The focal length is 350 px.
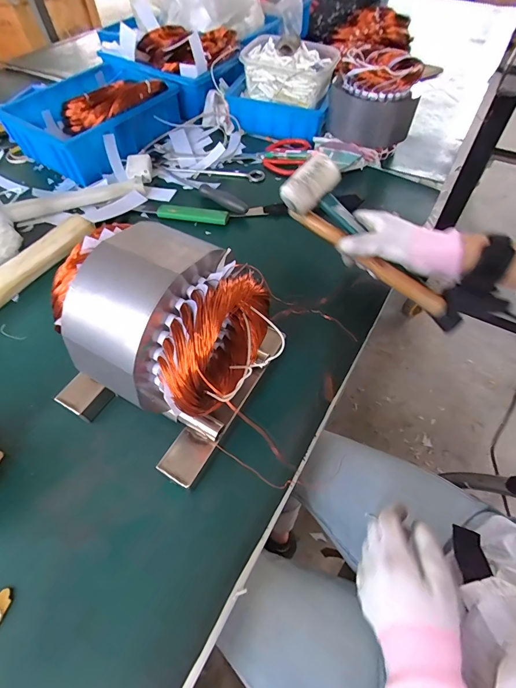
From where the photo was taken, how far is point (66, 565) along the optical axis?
30.8 cm

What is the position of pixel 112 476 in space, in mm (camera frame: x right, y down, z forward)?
(-145, 132, 346)

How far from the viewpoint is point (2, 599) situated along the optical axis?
289 mm

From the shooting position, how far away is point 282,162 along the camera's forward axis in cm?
63.5

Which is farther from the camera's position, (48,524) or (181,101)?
(181,101)

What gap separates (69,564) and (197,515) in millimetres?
117

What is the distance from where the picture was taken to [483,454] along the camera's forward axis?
1040 mm

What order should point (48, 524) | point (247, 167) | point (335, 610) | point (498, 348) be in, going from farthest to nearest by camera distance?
point (498, 348), point (247, 167), point (335, 610), point (48, 524)

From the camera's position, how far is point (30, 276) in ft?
1.550

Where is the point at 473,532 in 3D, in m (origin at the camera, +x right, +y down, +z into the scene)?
(0.258, 0.226, 0.417)

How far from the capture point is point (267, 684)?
390 mm

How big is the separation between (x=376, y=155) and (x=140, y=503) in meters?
0.638

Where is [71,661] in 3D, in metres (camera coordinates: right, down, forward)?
(-0.146, 0.248, 0.271)

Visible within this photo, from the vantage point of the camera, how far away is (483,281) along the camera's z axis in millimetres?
395

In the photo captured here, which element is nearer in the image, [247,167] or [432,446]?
[247,167]

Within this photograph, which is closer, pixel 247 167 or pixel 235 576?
pixel 235 576

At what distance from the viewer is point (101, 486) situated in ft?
1.124

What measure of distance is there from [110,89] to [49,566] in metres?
0.809

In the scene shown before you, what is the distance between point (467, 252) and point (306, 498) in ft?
1.353

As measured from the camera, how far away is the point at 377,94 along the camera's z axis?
21.60 inches

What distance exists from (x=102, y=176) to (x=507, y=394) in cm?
131.8

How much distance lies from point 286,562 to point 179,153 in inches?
28.20

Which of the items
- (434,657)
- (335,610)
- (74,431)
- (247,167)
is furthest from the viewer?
(247,167)
